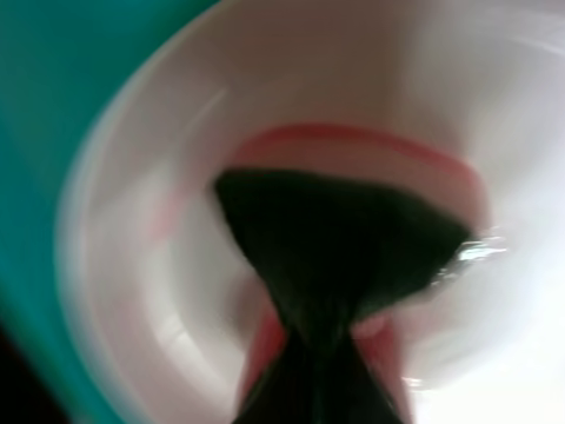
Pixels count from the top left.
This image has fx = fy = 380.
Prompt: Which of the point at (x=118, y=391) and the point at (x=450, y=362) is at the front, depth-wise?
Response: Pretty sure it's the point at (x=450, y=362).

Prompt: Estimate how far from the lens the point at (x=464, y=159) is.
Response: 8.9 cm from the camera.

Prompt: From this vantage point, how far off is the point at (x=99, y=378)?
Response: 14.4 cm, roughly.

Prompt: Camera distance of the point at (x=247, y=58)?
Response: Maybe 8.6 cm.

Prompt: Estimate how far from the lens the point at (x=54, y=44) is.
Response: The camera is 9.4 cm from the point at (x=54, y=44).

